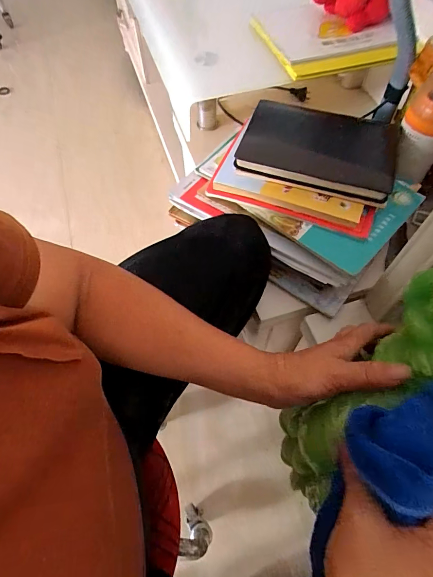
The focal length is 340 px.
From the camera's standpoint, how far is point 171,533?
0.420m

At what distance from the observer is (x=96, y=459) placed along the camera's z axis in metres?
0.253

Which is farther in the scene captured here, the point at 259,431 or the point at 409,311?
the point at 259,431

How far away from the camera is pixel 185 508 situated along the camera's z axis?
66.8cm

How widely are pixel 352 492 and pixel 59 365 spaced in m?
0.226

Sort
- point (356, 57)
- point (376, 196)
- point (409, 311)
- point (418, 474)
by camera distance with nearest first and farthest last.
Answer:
point (418, 474)
point (409, 311)
point (376, 196)
point (356, 57)

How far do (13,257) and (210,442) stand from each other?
2.015 feet

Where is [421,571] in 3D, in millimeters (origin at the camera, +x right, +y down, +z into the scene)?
(116, 160, 192)

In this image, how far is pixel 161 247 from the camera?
16.36 inches

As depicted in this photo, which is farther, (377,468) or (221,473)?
(221,473)

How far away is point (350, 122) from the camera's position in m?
0.513

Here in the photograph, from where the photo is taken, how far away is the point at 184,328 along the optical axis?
32.8 cm

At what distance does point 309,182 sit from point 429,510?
376 millimetres

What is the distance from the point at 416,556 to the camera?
197 millimetres

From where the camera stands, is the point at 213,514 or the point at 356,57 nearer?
the point at 356,57

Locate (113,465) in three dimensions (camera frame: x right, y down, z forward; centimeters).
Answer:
(-8.3, 14.2, 27.1)

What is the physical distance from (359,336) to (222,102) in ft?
1.999

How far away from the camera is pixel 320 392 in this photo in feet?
0.959

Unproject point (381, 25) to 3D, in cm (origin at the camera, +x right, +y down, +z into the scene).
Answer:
(29.3, -46.6, 60.0)

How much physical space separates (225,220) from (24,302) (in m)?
0.236

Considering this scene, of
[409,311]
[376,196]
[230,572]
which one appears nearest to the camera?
[409,311]

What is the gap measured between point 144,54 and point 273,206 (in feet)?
3.204

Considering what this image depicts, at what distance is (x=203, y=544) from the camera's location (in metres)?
0.499
